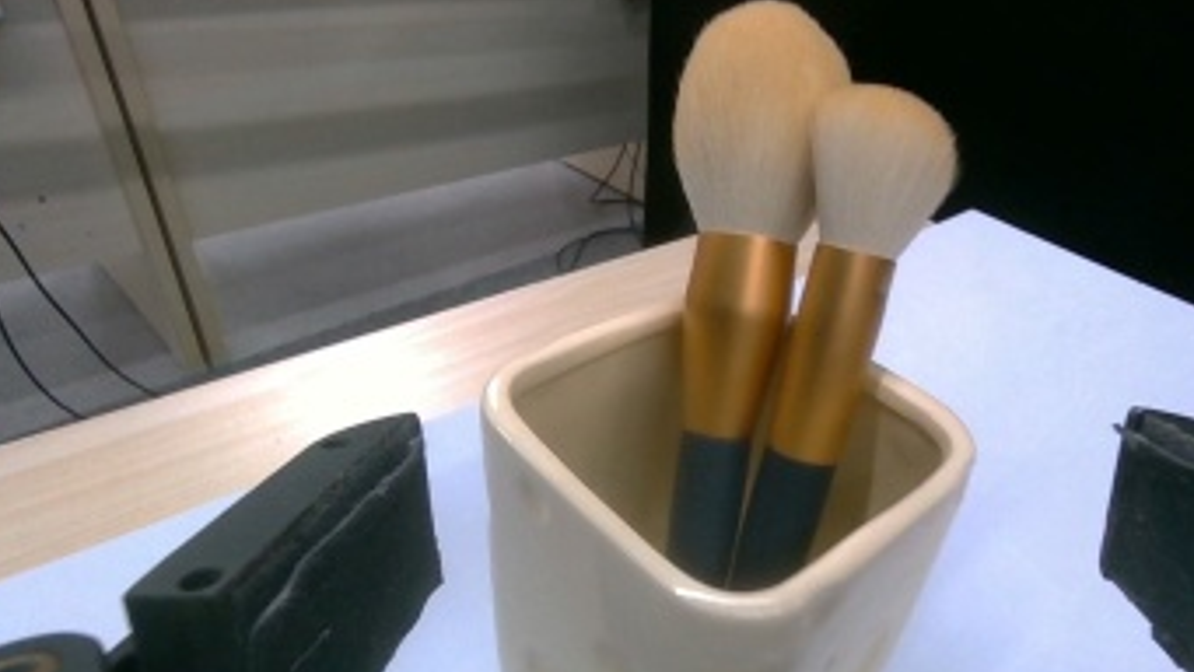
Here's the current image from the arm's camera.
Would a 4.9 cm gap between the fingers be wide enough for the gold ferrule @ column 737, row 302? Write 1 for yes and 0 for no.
1
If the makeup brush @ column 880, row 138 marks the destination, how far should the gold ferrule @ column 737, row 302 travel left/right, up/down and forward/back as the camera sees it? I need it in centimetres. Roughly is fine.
3 cm to the right, 3 cm up and 2 cm back.
